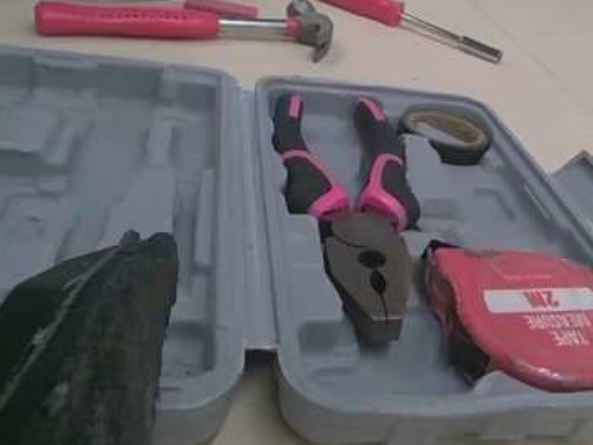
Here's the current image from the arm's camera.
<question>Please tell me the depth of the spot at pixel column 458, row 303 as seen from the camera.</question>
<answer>Along the camera's viewing axis, the spot at pixel column 458, row 303 is 19 centimetres out.</answer>
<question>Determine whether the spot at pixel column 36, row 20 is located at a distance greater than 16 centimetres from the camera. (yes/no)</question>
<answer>Yes.</answer>
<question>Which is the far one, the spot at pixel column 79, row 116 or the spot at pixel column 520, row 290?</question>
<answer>Of the spot at pixel column 79, row 116 and the spot at pixel column 520, row 290, the more remote from the camera is the spot at pixel column 79, row 116.</answer>
